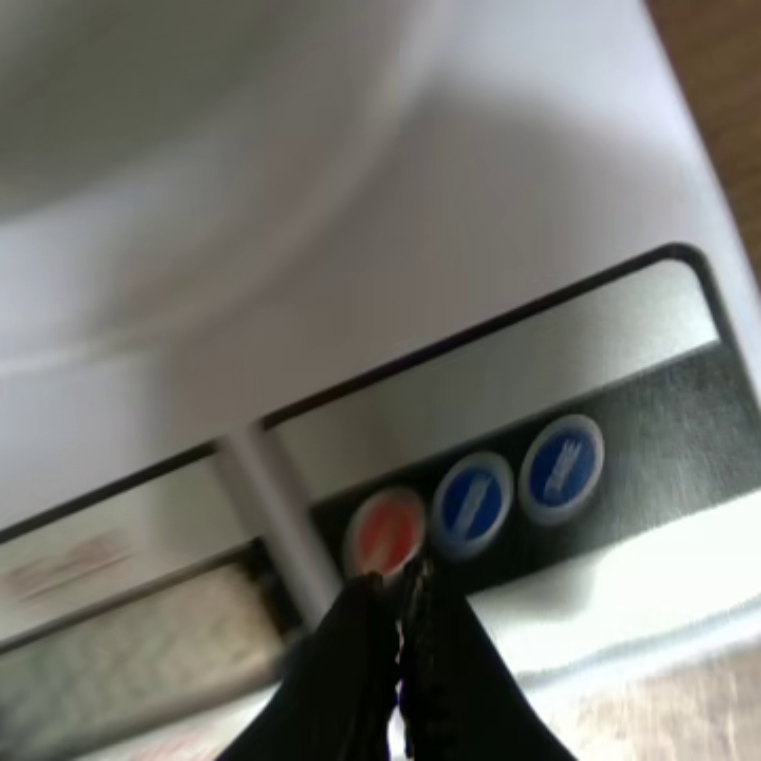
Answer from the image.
> Ignore everything else; how wide is the red button @ [383, 540] (cm)?
approx. 1.1 centimetres
> How wide is the blue MODE button @ [565, 457] where the fingers would close on it (cm)?
approx. 1.1 centimetres
> Let me check the distance from the red button @ [383, 540] to the blue MODE button @ [565, 457]. Answer in cm.
approx. 3.0 centimetres
> The blue MODE button @ [565, 457]: how long (cm)?
approx. 1.8 centimetres
